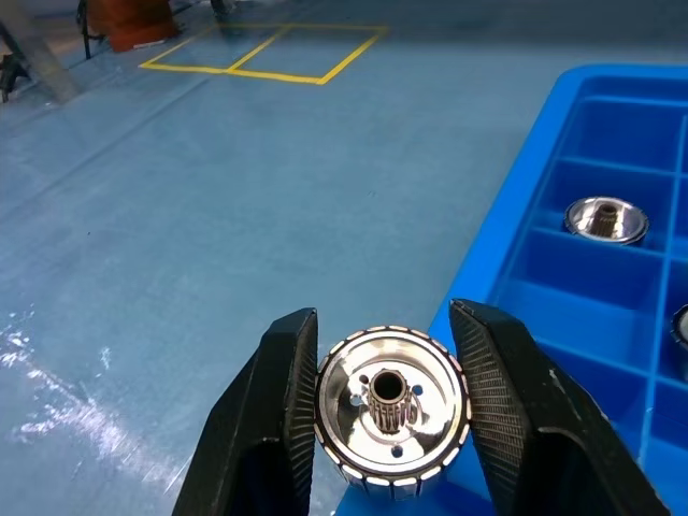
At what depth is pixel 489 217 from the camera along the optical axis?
6.74 inches

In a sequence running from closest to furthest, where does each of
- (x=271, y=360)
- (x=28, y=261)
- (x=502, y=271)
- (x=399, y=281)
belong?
(x=271, y=360), (x=502, y=271), (x=399, y=281), (x=28, y=261)

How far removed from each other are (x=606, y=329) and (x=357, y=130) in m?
0.28

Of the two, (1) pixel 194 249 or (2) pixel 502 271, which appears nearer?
(2) pixel 502 271

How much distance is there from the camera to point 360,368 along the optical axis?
0.10m

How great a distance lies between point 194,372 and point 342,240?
0.13 meters

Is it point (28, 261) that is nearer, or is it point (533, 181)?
point (533, 181)

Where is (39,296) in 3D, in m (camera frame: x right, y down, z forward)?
(-0.229, 0.026, 0.310)

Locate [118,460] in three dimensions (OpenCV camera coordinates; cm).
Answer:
(-11.5, 10.1, 21.1)

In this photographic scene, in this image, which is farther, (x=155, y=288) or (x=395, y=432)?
(x=155, y=288)

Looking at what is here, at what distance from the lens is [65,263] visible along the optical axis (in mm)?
336

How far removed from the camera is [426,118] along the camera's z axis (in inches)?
15.66

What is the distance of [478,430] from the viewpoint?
0.288 feet

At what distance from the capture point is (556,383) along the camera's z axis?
6.9 centimetres

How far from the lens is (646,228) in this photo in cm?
20.3

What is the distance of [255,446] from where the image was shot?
0.206ft

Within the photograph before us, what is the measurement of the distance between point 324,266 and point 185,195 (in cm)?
17.5

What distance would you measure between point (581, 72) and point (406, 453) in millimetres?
242

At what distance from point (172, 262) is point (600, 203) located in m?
0.28

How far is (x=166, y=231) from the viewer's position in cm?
34.0

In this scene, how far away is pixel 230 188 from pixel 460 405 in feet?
1.05

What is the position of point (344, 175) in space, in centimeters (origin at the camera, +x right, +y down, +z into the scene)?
(-0.1, -7.1, 34.7)

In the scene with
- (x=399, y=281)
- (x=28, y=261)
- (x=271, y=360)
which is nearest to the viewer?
(x=271, y=360)
